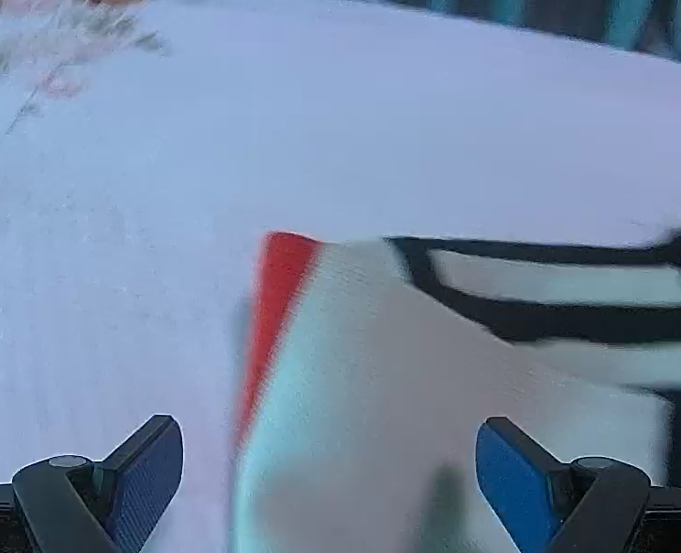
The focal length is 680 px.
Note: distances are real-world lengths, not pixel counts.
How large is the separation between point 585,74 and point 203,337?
29.7cm

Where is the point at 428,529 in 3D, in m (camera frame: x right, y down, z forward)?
(0.022, 0.063, 0.163)

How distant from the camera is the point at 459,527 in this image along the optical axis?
164 millimetres

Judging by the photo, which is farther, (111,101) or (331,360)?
(111,101)

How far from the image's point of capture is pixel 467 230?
0.27m

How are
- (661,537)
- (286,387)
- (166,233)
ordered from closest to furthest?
(661,537)
(286,387)
(166,233)

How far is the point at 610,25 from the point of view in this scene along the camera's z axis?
52.03 inches

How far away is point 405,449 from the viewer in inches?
6.88

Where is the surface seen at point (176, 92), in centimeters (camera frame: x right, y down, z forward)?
(-8.2, -9.2, 33.0)

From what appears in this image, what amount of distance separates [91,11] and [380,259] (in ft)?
0.93

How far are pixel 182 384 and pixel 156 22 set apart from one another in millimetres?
269

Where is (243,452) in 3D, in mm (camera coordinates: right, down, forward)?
(-25, 46, 174)

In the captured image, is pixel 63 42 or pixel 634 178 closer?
pixel 634 178

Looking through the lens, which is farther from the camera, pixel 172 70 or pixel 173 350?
pixel 172 70

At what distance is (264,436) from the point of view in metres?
0.17

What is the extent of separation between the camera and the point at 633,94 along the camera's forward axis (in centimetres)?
37.7

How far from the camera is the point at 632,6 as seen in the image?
1264 millimetres

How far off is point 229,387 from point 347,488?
5.7 cm

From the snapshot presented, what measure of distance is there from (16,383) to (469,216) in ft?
0.60

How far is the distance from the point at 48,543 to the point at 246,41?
0.35 meters

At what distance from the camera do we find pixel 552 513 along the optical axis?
103mm

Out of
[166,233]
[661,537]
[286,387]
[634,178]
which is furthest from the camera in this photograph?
[634,178]

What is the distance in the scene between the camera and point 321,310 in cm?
19.3
